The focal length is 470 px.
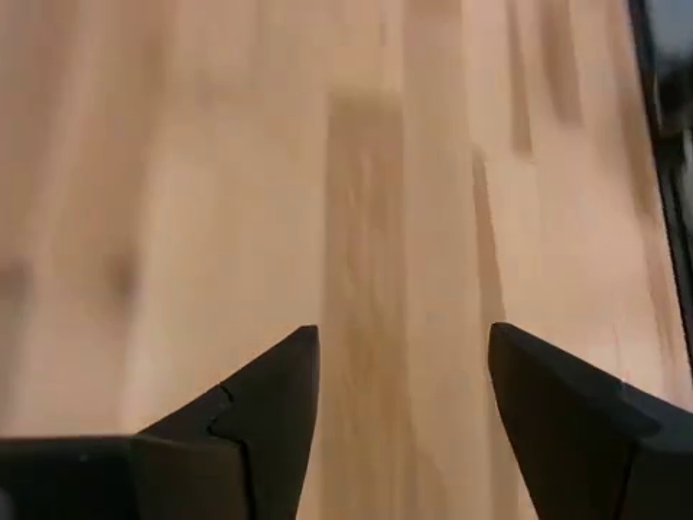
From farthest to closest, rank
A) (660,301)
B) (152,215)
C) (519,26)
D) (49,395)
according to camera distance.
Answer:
1. (519,26)
2. (660,301)
3. (152,215)
4. (49,395)

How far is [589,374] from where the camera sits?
0.076 meters

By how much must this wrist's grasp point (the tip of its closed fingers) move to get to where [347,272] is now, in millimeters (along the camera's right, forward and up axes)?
(-13, 141, 14)

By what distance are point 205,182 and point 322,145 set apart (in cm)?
6.8

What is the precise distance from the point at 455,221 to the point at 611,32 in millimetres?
218

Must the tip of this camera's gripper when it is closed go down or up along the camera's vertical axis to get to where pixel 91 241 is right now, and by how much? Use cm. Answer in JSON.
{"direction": "up", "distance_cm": 2.9}

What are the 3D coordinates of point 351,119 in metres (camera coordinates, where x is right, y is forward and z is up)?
(0.003, 0.276, 0.083)

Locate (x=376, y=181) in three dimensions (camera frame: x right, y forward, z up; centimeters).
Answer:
(1.7, 26.9, 4.5)

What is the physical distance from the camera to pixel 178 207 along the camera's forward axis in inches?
9.42

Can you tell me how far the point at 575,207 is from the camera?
296 millimetres

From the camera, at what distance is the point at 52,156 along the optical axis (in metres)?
0.232

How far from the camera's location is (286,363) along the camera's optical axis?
0.084 metres

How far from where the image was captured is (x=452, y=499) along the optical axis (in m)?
0.230

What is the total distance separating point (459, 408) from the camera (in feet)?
0.798

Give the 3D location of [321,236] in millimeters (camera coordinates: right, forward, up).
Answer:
(-13, 252, 13)

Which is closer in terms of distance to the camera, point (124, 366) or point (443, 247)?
point (124, 366)

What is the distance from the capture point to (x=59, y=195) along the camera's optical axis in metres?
0.228

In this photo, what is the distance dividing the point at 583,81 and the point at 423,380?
0.246 meters

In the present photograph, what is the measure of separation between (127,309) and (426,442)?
0.159m

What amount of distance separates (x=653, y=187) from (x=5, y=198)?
0.385m

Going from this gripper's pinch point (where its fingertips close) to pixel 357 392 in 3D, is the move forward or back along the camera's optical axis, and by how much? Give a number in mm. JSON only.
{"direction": "forward", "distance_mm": 125}

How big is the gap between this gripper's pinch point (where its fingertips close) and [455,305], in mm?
157

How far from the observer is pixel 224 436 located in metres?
0.059

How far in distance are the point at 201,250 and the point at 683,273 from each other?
0.304 m

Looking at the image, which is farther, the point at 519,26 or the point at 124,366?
the point at 519,26

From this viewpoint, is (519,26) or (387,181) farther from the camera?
(519,26)

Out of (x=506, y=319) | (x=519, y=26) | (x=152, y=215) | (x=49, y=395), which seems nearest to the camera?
(x=49, y=395)
